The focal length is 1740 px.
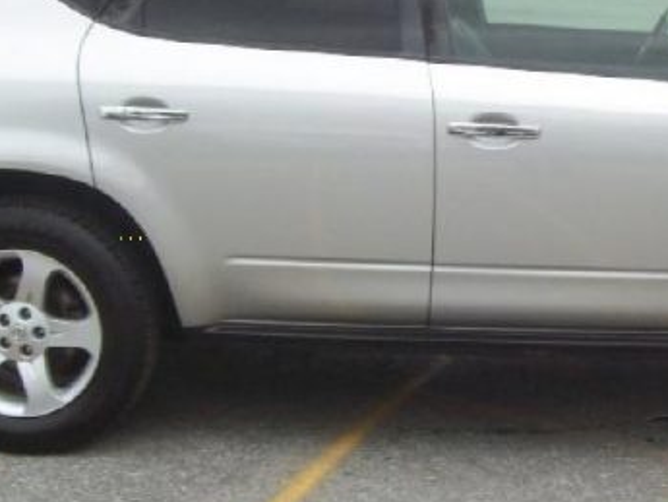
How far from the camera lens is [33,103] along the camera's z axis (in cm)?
525

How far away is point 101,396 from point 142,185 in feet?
2.11

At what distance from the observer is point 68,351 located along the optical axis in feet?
17.5

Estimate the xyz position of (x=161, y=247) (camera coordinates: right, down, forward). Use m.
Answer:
(-0.51, -0.01, 5.23)

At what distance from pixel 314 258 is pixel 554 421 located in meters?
1.06

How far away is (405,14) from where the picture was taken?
521 centimetres

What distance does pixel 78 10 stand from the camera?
5377 mm

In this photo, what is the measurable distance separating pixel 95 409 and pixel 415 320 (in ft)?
3.24

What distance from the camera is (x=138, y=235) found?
209 inches

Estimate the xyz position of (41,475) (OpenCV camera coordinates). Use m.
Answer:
(-0.85, 0.66, 5.26)

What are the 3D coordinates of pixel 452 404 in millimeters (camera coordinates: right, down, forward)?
(400, 516, 5898)

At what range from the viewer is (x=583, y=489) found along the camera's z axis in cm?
504

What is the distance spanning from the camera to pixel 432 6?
5.21 metres

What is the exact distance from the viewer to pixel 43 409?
5.34m

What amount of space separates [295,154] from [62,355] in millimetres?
947

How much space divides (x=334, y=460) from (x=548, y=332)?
2.55 ft

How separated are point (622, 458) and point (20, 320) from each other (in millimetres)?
1859

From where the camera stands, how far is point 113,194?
5211 millimetres
